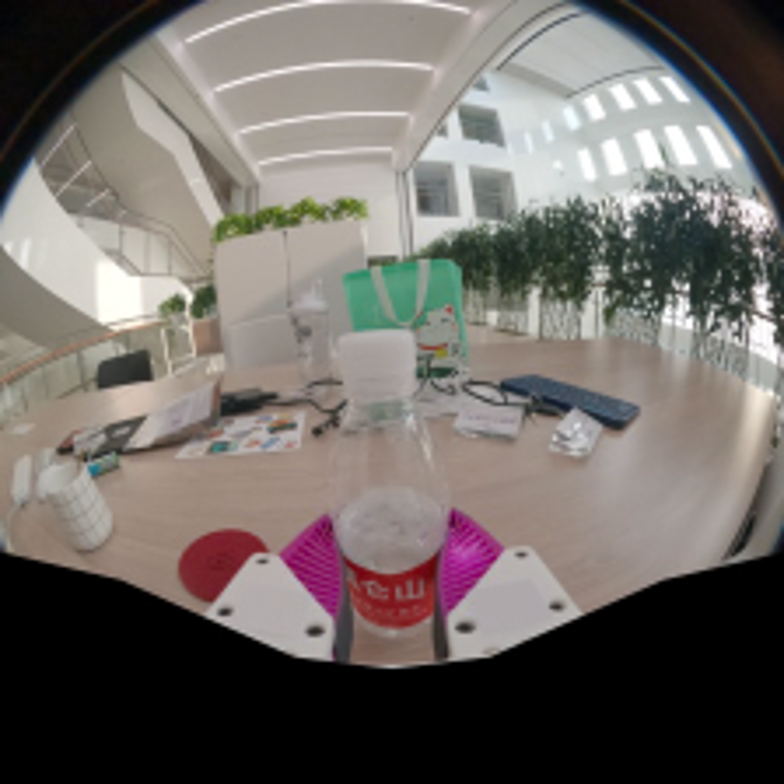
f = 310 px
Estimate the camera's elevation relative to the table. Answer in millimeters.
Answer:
187 mm.
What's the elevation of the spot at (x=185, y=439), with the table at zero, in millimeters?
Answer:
0 mm.
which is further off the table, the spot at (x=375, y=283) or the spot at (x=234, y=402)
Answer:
The spot at (x=375, y=283).
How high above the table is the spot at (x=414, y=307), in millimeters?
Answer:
158 mm.
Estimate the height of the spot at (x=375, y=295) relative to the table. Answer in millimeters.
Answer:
189 mm.
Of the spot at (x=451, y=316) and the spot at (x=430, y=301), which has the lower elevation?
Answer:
The spot at (x=451, y=316).
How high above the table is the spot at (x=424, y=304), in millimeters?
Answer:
163 mm.
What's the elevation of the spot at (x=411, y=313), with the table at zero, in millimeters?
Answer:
145 mm.
